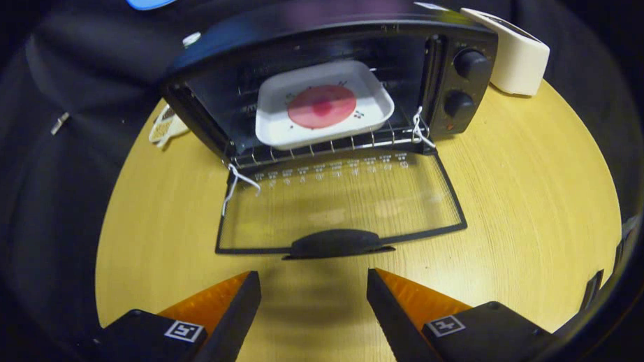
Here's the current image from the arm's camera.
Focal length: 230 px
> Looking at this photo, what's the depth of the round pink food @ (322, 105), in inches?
It's roughly 9.5 inches from the lens.
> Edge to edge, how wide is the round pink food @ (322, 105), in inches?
Approximately 3.1 inches.
